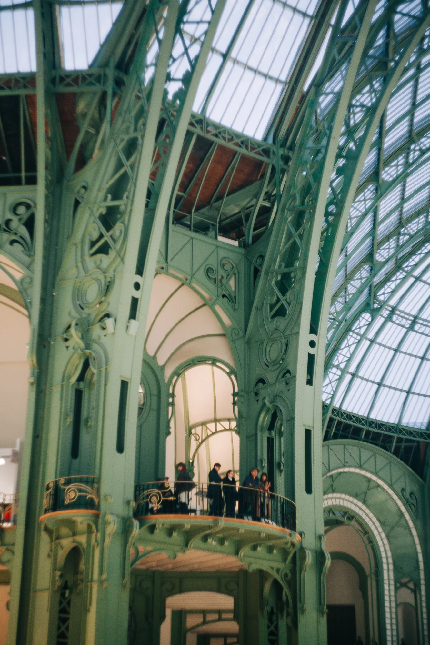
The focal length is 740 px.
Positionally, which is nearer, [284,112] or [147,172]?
[147,172]

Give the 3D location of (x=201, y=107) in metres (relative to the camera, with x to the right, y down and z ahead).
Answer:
(-0.46, -7.31, 25.03)

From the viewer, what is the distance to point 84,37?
22812 mm

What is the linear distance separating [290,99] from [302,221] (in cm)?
447

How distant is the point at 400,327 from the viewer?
4178 cm

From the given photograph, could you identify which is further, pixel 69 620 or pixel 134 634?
pixel 134 634

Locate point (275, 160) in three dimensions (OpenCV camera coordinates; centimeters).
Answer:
(218, -582, 2650)

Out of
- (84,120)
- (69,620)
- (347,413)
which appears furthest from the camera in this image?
(347,413)

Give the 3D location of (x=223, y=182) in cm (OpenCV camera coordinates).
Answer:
(30, -516, 2712)

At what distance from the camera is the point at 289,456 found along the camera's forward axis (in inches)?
918

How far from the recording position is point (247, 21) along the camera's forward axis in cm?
2411

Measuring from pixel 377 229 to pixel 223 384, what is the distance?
33.2ft

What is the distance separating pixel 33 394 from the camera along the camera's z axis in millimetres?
21812

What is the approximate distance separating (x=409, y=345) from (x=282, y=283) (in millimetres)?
18453

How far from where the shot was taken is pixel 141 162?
2109cm

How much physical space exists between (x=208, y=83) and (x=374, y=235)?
12.5 metres

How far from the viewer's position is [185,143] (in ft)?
82.9

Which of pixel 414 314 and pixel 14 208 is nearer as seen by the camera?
pixel 14 208

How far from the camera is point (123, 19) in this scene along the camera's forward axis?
2219cm

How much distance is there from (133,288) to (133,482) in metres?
5.46

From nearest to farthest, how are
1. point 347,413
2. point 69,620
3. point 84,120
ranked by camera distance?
1. point 69,620
2. point 84,120
3. point 347,413

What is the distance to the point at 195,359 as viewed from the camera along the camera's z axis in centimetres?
2806

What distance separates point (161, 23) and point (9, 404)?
1567 centimetres
